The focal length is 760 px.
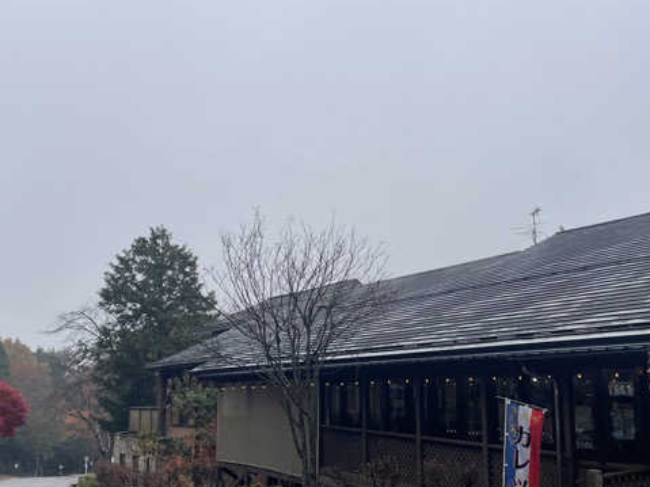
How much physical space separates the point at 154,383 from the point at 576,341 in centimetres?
3794

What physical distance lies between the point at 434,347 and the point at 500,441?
2396 mm

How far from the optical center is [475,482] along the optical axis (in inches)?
600

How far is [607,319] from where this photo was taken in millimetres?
13154

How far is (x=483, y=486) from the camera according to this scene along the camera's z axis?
580 inches

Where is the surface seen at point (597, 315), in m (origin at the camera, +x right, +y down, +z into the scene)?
(5.00, 1.32, 13.63)

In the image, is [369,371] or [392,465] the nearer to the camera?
[392,465]

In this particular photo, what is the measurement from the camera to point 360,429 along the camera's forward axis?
64.4 ft

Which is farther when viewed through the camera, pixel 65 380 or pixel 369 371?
pixel 65 380

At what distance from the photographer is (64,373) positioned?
261 feet

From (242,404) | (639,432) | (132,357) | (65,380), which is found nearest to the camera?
(639,432)

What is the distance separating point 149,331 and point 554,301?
3477 cm

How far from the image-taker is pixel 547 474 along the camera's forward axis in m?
14.0

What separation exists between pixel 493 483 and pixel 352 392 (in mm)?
6959

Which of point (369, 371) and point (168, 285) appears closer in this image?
point (369, 371)

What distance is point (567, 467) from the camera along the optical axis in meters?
13.6

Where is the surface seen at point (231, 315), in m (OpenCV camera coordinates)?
(-2.63, 2.04, 21.37)

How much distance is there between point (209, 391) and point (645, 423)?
20.8 m

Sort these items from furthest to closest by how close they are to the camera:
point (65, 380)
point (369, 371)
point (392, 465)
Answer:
point (65, 380)
point (369, 371)
point (392, 465)

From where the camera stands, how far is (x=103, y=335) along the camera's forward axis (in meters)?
47.7

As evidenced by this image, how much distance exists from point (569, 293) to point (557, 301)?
564mm

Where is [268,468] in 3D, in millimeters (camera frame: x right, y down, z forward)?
(-1724, 6824, 22704)

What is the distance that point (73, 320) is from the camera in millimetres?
54811
